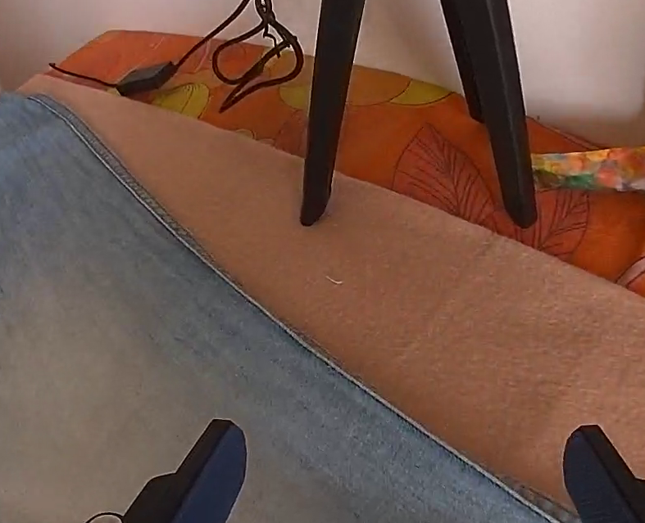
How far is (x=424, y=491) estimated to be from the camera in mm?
130

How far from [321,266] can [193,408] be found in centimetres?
7.1

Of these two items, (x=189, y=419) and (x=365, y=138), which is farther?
(x=365, y=138)

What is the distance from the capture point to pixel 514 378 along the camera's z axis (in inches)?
5.75

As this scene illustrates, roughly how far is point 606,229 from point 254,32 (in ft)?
0.88

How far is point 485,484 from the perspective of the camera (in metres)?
0.13

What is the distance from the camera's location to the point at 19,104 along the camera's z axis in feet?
1.28

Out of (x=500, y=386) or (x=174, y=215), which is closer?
(x=500, y=386)

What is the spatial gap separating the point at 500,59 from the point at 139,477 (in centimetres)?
18.7

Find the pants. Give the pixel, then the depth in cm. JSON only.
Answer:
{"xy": [69, 337], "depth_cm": 19.7}

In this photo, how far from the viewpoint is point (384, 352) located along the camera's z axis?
162 millimetres

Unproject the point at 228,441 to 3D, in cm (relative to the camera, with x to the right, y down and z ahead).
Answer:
(-2.0, 3.6, 9.8)

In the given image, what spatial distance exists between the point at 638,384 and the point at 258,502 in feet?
0.41

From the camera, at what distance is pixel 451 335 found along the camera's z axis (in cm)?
16.1

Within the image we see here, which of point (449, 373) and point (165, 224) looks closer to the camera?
point (449, 373)

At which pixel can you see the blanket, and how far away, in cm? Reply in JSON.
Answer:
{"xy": [479, 313], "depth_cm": 16.5}

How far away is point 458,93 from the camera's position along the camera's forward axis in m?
0.27

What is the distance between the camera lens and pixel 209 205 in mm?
227

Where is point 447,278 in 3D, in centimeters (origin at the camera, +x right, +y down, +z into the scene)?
(4.5, 0.6, 17.7)
